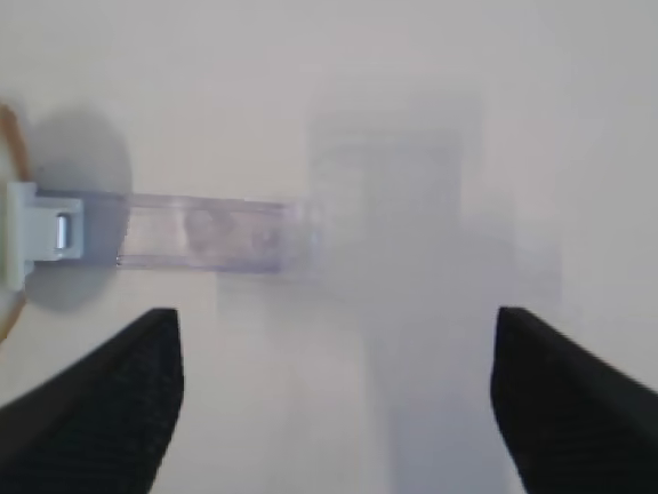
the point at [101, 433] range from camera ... 86 mm
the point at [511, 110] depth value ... 274 mm
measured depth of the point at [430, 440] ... 284 mm
